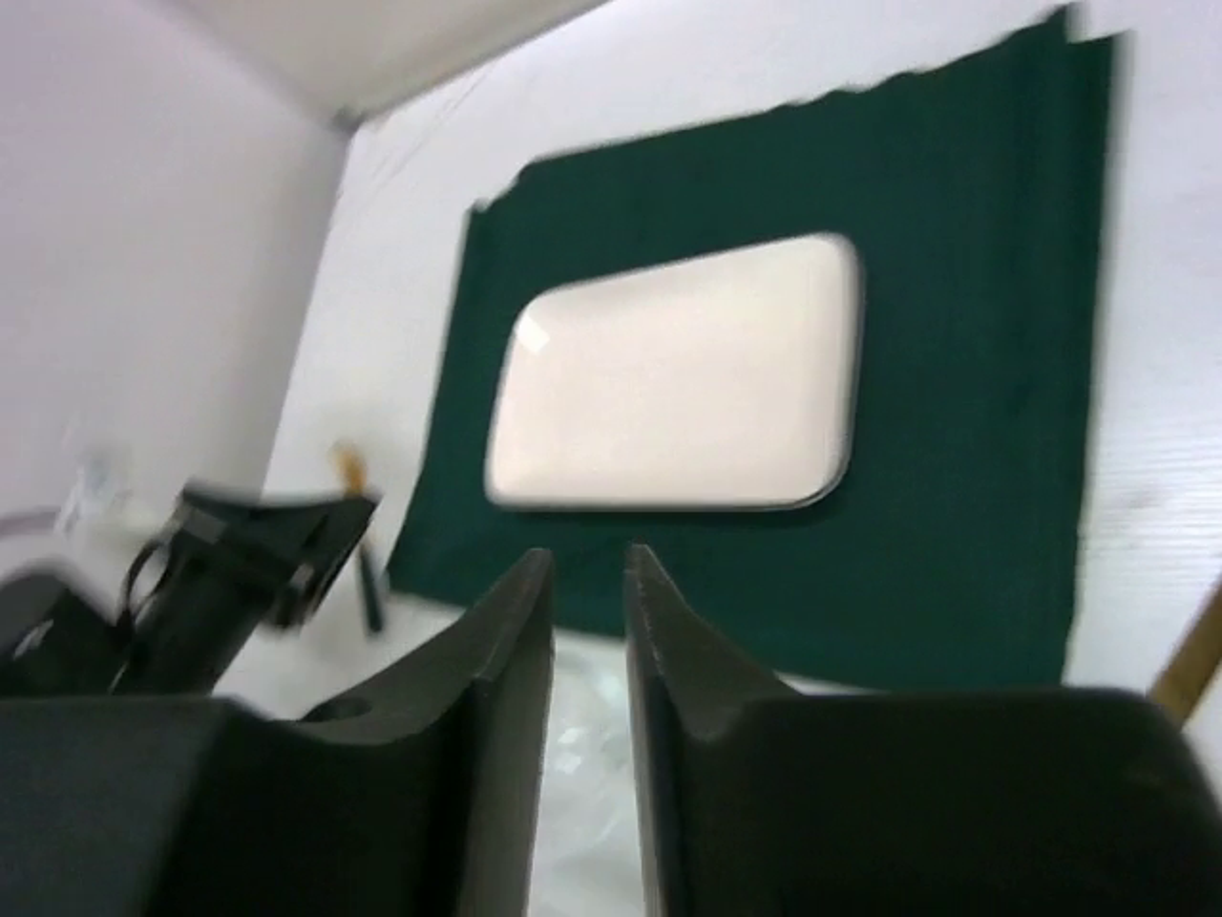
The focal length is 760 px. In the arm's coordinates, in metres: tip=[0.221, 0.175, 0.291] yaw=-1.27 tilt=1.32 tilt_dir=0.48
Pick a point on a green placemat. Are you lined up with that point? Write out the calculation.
Green placemat: at (927, 577)
Going straight down, the gripper lands at: (939, 674)
Error right in the picture: about 0.002 m
Error up in the picture: about 0.044 m
Picture right, in the arm's axes = (cos(yaw), sin(yaw)) = (cos(-1.27), sin(-1.27)) = (0.296, -0.955)
Picture up, in the arm's axes = (-sin(yaw), cos(yaw)) = (0.955, 0.296)
Move = error right * picture right + error up * picture up = 0.002 * (0.296, -0.955) + 0.044 * (0.955, 0.296) = (0.043, 0.011) m
Target = tip + move = (0.221, 0.175) + (0.043, 0.011) = (0.264, 0.186) m
Distance to move = sqrt(0.043^2 + 0.011^2) = 0.044 m
Lined up (within 0.02 m)? 0.044 >= 0.02, so no
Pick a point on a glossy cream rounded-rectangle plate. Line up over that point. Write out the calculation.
Glossy cream rounded-rectangle plate: at (684, 383)
Going straight down, the gripper lands at: (939, 674)
Error right in the picture: about -0.119 m
Error up in the picture: about 0.184 m
Picture right, in the arm's axes = (cos(yaw), sin(yaw)) = (cos(-1.27), sin(-1.27)) = (0.296, -0.955)
Picture up, in the arm's axes = (-sin(yaw), cos(yaw)) = (0.955, 0.296)
Move = error right * picture right + error up * picture up = -0.119 * (0.296, -0.955) + 0.184 * (0.955, 0.296) = (0.140, 0.168) m
Target = tip + move = (0.221, 0.175) + (0.140, 0.168) = (0.361, 0.343) m
Distance to move = sqrt(0.140^2 + 0.168^2) = 0.219 m
Lined up to begin with (within 0.02 m)? 0.219 >= 0.02, so no
